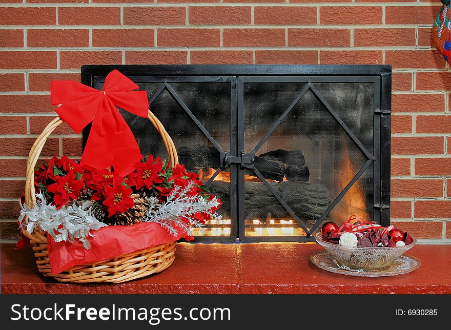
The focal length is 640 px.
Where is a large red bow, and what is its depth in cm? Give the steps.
Pixel: (103, 119)
Edges: (77, 82), (132, 170)
Size in the image = sqrt((132 - 77)^2 + (170 - 82)^2) = 104 px
Real size ≈ 29.4 cm
Distance from the camera = focal length * real size / size in the image = 640 * 29.4 / 104 = 180.9 cm
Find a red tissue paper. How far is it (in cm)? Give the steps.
Pixel: (107, 245)
Edges: (49, 257), (183, 230)
Size in the image = sqrt((183 - 49)^2 + (257 - 230)^2) = 137 px
Real size ≈ 34.6 cm
Distance from the camera = focal length * real size / size in the image = 640 * 34.6 / 137 = 161.6 cm
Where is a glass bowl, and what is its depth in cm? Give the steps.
Pixel: (364, 255)
Edges: (316, 241), (412, 247)
Size in the image = sqrt((412 - 316)^2 + (247 - 241)^2) = 96 px
Real size ≈ 26.0 cm
Distance from the camera = focal length * real size / size in the image = 640 * 26.0 / 96 = 173.3 cm
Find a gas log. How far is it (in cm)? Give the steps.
Pixel: (288, 192)
Edges: (210, 191), (328, 203)
Size in the image = sqrt((328 - 210)^2 + (203 - 191)^2) = 119 px
Real size ≈ 38.6 cm
Distance from the camera = focal length * real size / size in the image = 640 * 38.6 / 119 = 207.6 cm
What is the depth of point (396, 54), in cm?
209.1
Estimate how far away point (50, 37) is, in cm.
208.3
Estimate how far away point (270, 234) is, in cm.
210.8
